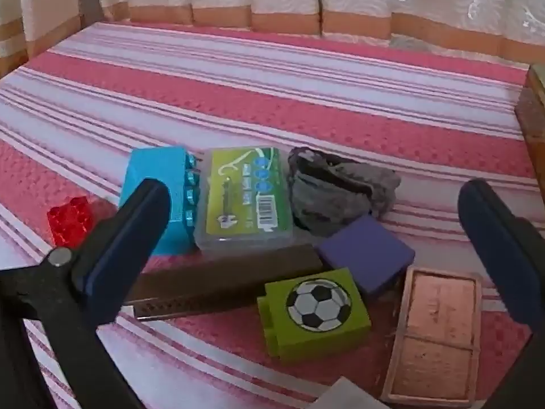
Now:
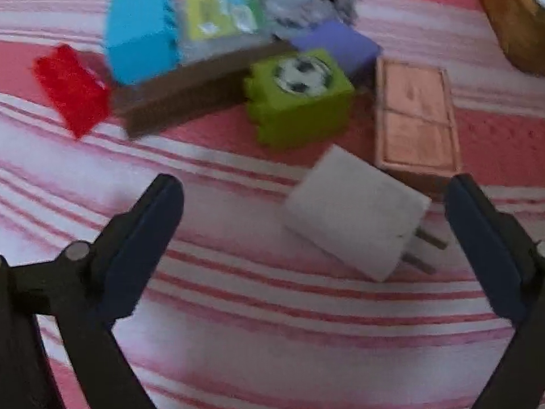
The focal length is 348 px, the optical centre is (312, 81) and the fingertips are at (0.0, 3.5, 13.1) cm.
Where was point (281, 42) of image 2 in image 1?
[304, 247]
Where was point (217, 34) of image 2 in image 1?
[235, 231]
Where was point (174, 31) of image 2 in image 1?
[192, 216]
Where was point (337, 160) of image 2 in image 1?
[341, 394]
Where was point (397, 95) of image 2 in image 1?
[421, 317]
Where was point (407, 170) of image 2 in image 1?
[414, 403]
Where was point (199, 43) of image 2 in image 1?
[216, 240]
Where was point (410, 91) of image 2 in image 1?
[436, 310]
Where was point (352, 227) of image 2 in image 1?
out of view
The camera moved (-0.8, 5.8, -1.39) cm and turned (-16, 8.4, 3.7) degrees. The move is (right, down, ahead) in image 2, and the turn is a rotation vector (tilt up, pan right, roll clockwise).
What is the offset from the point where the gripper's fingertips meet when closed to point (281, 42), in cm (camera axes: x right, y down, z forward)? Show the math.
Same point in image 1: (304, 247)
Lens distortion: too large to triangulate
Estimated depth ≈ 18.5 cm
Right of the camera = (x - centre x) × depth / focal length = (281 - 312) × 18.5 / 348 = -1.6 cm
Down from the camera = (y - centre y) × depth / focal length = (42 - 81) × 18.5 / 348 = -2.1 cm
Offset = (right, down, depth) - fingertips = (-1.6, -2.1, 18.5) - (0.0, 3.5, 13.1) = (-1.6, -5.6, 5.4) cm
Between the fingers? no
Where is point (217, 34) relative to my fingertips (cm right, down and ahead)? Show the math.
Same point in image 1: (235, 231)
Lens distortion: too large to triangulate
Estimated depth ≈ 18.3 cm
Right of the camera ≈ -5.2 cm
Down from the camera ≈ -2.6 cm
Offset = (right, down, depth) - fingertips = (-5.2, -2.6, 18.3) - (0.0, 3.5, 13.1) = (-5.2, -6.1, 5.2) cm
Between the fingers? no
